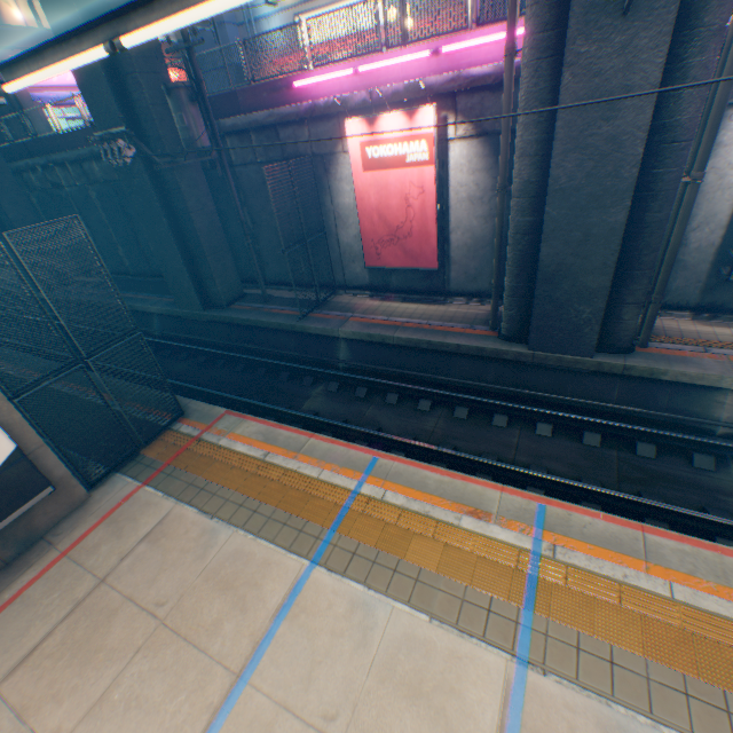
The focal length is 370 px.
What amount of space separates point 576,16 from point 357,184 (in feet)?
21.4

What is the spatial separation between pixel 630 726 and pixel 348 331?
33.5ft

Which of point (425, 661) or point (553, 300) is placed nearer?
point (425, 661)

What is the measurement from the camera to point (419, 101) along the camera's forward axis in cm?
1002

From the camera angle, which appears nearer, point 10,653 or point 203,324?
point 10,653

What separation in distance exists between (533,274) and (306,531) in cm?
771

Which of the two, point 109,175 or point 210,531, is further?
point 109,175

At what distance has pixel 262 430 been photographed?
8.53 m

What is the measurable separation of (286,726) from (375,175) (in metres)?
12.1

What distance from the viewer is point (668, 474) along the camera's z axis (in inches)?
297

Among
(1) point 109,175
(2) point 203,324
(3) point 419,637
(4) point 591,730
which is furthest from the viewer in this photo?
(1) point 109,175

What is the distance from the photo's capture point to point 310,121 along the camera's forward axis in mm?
11641

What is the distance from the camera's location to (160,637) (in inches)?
201

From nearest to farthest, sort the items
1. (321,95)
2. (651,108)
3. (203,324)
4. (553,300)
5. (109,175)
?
(651,108) → (553,300) → (321,95) → (203,324) → (109,175)

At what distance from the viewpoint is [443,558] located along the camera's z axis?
552 centimetres

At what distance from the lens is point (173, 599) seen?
18.1 feet

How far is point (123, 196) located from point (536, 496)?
21120mm

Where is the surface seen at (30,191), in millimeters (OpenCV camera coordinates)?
(-19032, -9889, 20750)

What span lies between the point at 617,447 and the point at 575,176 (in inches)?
231

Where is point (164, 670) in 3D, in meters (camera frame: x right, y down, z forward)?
(-2.64, 3.97, 4.78)

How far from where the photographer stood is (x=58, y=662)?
5.03 m

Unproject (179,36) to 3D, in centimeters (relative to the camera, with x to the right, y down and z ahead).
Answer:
(-1542, -2722, 3019)

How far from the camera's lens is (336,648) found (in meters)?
4.73
